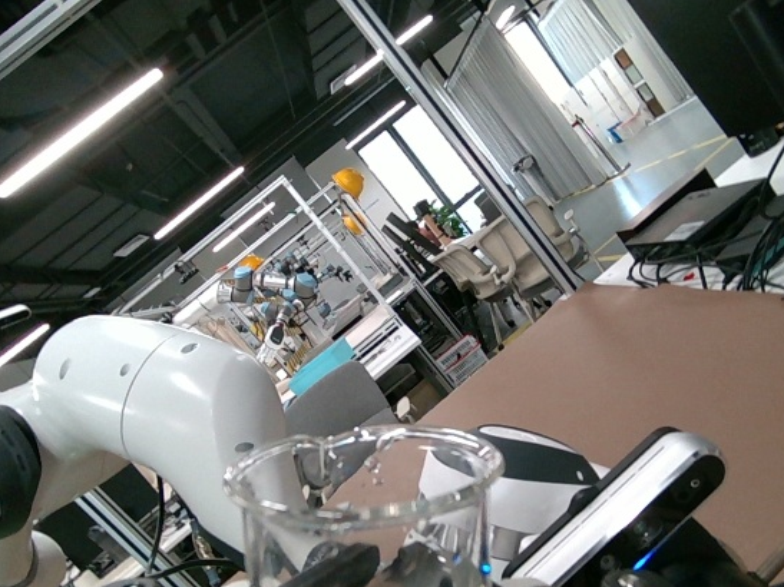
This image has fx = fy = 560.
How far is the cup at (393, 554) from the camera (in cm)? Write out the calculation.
Actual size: about 4.2 cm
Endpoints: (245, 554), (488, 554)
Size in pixels = 488 - 245 = 243 px
Depth = focal length * actual size / size in pixels = 560 * 4.2 / 243 = 9.7 cm
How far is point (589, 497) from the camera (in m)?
0.20
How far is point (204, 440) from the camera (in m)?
0.34
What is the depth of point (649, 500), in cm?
17.5
